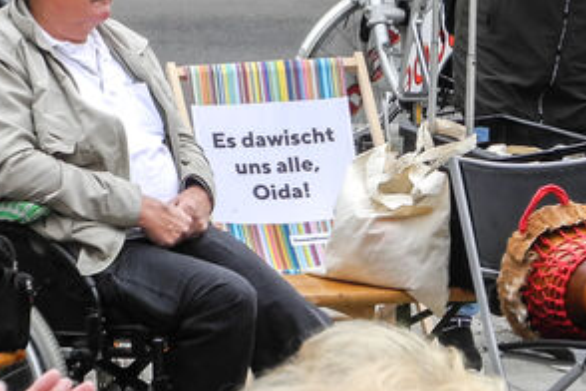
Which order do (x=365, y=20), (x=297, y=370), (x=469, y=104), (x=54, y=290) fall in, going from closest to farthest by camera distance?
(x=297, y=370)
(x=54, y=290)
(x=469, y=104)
(x=365, y=20)

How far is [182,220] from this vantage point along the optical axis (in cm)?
984

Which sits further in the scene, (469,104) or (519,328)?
(469,104)

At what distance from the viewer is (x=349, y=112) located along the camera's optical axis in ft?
41.3

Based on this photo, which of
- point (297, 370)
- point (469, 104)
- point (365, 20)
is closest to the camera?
point (297, 370)

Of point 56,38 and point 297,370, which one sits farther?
point 56,38

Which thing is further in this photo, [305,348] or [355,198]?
[355,198]

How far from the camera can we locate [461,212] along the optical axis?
10.2m

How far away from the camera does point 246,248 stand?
401 inches

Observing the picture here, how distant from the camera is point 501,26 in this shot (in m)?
12.5

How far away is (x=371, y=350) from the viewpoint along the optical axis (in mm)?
4687

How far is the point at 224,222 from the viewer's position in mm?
11984

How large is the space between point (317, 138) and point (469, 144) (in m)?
1.88

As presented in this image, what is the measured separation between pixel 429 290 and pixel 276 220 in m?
1.72

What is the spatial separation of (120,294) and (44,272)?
0.21 metres

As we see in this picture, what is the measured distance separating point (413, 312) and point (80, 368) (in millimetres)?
2523

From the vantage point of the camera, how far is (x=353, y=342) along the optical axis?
4.73 metres

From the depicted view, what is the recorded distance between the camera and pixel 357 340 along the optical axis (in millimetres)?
4747

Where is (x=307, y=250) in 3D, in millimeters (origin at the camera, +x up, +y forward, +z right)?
(-169, 11949, 46)

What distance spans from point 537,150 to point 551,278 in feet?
3.91

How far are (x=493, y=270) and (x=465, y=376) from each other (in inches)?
220

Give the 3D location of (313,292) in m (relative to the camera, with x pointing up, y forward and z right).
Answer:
(-0.26, 10.49, 0.06)

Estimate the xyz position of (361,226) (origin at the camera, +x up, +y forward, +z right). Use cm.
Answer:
(-8, 1048, 19)
